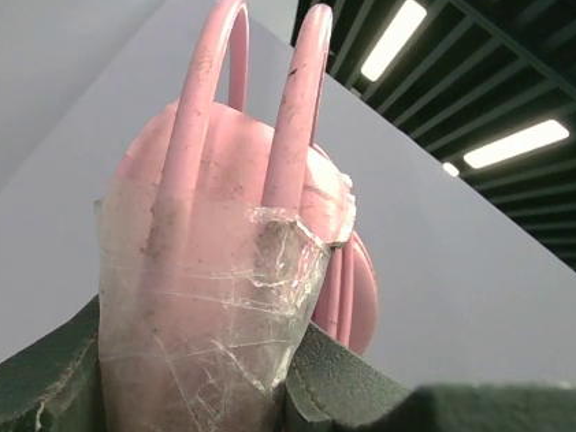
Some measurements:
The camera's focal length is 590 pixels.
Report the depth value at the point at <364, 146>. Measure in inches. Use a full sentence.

The camera sees the point at <364, 146> at a depth of 36.8 in.

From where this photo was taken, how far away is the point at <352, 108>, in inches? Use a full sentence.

From the viewpoint of this photo, the point at <352, 108> is 36.9 in away.

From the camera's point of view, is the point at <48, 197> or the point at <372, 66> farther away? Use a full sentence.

Given the point at <372, 66> and the point at <48, 197>, the farther one from the lens is the point at <372, 66>.

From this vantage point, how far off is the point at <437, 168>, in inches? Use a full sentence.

The camera's distance to the point at <437, 168> comes out to 36.8 in.

